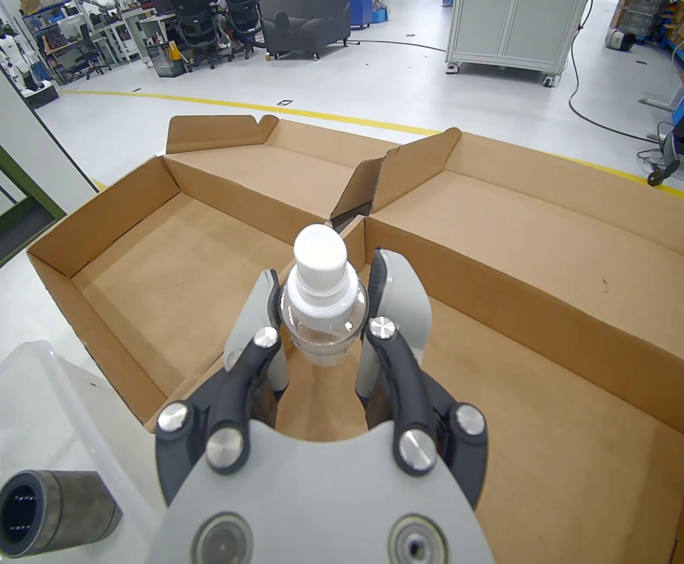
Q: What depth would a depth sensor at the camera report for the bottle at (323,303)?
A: That's 9.2 cm.
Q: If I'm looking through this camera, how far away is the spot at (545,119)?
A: About 151.6 cm.
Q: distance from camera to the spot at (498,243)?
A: That's 21.9 cm.
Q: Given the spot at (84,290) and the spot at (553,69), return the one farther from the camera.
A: The spot at (553,69) is the farther one.
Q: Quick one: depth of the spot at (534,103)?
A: The depth is 164.8 cm.
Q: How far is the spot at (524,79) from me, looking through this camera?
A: Somewhere near 188.6 cm.
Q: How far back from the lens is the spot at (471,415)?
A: 7.1 cm from the camera.
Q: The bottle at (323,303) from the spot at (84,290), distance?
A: Straight line: 38.9 cm.
